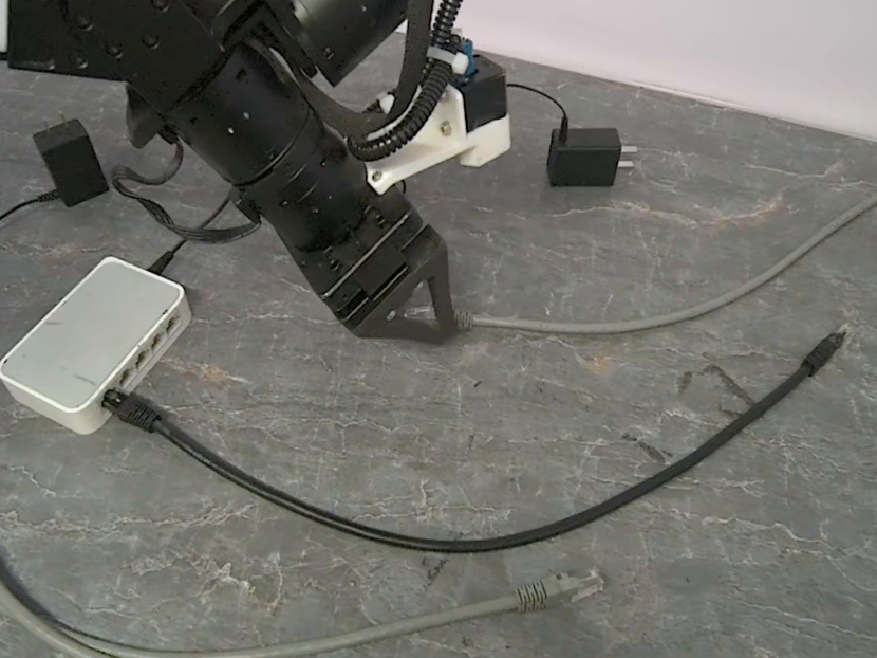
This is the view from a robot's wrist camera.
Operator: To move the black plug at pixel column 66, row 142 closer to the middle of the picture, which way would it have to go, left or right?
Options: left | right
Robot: right
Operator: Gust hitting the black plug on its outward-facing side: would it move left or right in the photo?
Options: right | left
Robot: right
